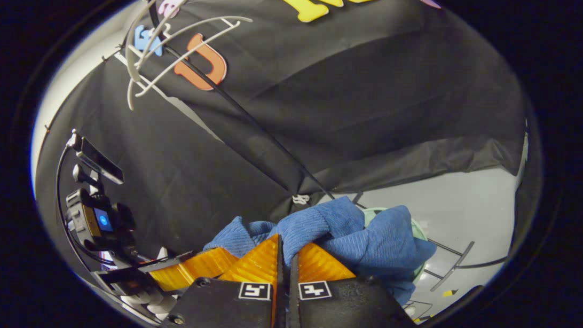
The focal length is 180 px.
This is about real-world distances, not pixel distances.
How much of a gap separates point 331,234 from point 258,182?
75.3 cm

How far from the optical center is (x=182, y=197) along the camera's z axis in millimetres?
770

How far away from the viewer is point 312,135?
68.8 centimetres

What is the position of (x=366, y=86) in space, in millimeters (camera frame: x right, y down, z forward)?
(249, -291, 476)

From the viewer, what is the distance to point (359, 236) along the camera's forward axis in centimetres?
12.2

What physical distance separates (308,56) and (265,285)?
0.601m

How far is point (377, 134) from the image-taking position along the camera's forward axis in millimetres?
602

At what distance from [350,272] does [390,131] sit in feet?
2.101

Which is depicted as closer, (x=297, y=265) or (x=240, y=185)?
(x=297, y=265)

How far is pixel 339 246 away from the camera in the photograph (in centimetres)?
12.1

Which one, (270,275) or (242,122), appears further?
(242,122)

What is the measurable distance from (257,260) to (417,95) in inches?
26.11

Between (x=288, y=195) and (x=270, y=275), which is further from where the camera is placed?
(x=288, y=195)

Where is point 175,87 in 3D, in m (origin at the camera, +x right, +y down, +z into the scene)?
(-0.538, -0.417, 0.598)

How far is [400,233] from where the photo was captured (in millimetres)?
117

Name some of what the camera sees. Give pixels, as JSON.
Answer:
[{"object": "hamper", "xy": [418, 234]}]

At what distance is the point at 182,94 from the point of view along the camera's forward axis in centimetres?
62.8

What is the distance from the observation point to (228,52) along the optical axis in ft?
1.537
